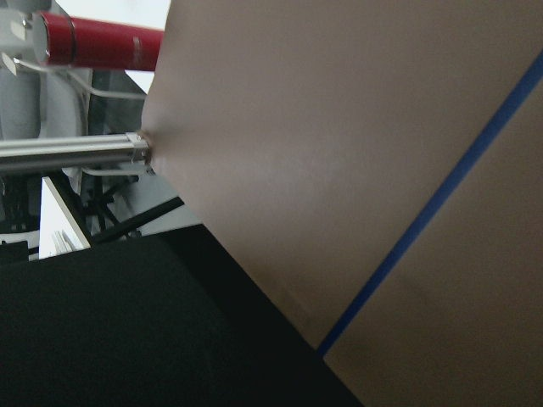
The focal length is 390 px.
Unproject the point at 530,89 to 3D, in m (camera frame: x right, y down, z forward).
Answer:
(0.152, -0.068, 0.231)

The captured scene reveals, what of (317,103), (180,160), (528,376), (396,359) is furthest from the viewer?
(180,160)

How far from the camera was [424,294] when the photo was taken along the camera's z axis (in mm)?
291

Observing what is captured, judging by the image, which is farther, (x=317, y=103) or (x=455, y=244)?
(x=317, y=103)

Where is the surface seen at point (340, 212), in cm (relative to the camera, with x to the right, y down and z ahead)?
(5.8, 0.6, 33.2)

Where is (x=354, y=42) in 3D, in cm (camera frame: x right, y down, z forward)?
(6.4, -12.8, 30.9)

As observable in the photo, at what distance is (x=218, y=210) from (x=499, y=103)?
0.298m

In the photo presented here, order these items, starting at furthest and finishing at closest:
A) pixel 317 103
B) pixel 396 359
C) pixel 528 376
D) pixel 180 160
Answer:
pixel 180 160 → pixel 317 103 → pixel 396 359 → pixel 528 376

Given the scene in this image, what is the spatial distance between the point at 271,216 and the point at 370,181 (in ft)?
0.376

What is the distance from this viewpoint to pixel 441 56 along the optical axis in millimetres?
266

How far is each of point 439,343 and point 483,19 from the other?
0.727 ft

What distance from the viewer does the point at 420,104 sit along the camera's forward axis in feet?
0.914

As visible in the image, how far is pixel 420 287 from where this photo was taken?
29.2cm

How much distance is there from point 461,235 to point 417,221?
0.106ft

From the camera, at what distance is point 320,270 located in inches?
13.87

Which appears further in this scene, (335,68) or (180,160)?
(180,160)

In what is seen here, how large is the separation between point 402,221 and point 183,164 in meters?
0.296

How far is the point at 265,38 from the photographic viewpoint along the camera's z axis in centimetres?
37.1

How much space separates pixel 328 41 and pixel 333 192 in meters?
0.124

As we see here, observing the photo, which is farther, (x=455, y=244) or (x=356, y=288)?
(x=356, y=288)

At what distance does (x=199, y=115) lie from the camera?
0.459 m

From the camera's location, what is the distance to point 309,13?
334 millimetres

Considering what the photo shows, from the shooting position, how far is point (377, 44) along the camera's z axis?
29.6 cm
